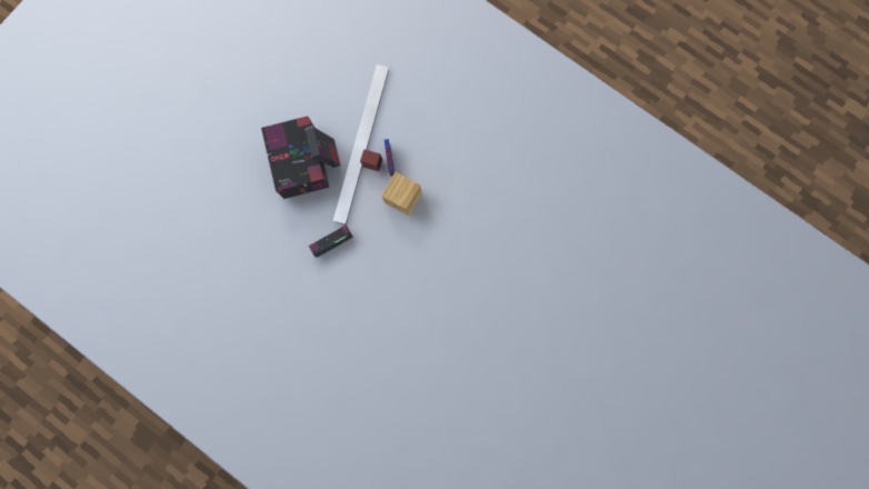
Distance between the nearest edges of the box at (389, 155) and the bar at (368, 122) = 2.9 cm
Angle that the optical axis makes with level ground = 78 deg
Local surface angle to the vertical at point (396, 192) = 90 deg
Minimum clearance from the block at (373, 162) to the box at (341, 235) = 10.0 cm
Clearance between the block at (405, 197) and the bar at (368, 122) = 5.0 cm
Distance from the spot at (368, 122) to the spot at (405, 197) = 15.2 cm
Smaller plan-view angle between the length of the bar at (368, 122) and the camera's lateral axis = 76 deg
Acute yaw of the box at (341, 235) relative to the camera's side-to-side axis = 30 deg
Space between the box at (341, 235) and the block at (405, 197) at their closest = 6.9 cm
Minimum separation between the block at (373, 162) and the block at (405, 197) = 3.3 cm
